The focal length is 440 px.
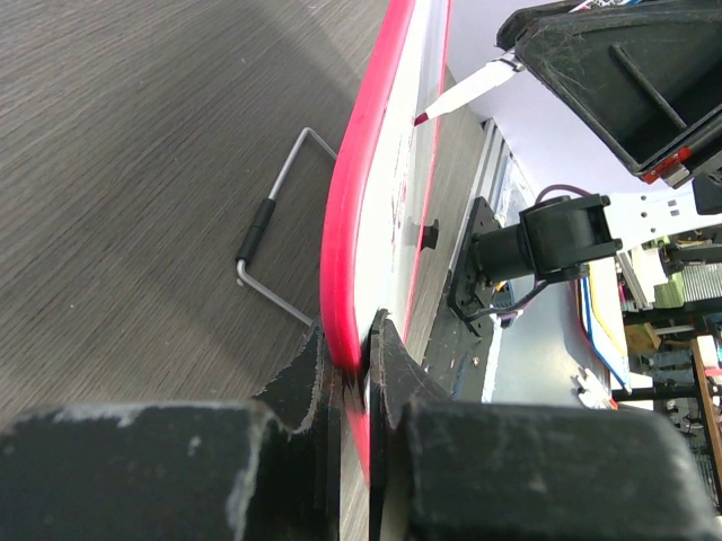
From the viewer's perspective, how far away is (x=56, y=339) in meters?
0.198

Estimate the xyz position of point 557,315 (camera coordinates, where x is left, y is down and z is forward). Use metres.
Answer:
(-0.331, 0.071, 0.747)

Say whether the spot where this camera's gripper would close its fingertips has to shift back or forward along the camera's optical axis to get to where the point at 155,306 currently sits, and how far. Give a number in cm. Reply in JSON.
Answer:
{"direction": "forward", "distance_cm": 8.6}

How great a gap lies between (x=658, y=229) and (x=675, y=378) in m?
3.295

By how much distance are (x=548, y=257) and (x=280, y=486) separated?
0.466 meters

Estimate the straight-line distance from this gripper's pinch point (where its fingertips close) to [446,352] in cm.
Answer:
32.0

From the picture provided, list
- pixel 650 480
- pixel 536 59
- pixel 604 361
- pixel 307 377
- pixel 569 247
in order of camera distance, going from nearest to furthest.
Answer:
pixel 650 480, pixel 307 377, pixel 536 59, pixel 569 247, pixel 604 361

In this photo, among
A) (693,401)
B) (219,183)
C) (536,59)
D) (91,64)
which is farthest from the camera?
(693,401)

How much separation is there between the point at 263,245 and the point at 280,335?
2.43 inches

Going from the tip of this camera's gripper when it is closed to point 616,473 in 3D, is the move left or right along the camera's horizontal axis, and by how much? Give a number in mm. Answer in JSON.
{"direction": "right", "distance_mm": 21}

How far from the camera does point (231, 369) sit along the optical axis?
26.2 centimetres

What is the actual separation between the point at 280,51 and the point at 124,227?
0.211 m

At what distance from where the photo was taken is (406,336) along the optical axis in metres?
0.401

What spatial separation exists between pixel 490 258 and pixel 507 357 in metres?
0.136

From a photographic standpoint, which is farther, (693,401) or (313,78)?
(693,401)

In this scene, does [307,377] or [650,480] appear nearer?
[650,480]

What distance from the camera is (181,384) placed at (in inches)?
9.29

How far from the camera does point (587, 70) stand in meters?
0.169

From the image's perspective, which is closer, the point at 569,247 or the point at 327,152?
the point at 327,152

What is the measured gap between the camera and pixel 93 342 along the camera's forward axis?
0.685ft

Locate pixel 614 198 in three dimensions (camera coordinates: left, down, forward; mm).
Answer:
(-255, -75, 443)

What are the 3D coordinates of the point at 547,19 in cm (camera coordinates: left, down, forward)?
(-6.7, -9.1, 15.7)

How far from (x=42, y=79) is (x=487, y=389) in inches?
18.59

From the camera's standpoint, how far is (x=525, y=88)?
0.671 metres

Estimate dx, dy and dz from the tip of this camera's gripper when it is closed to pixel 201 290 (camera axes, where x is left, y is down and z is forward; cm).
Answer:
(9.0, -0.8, 10.8)

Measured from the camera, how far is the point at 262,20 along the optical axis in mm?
351

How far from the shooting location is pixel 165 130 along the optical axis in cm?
26.3
